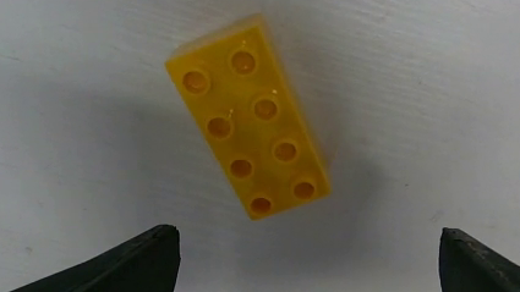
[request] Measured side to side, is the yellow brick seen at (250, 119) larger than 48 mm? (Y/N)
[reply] N
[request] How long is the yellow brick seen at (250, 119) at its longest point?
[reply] 64 mm
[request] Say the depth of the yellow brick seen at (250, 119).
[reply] 156 mm
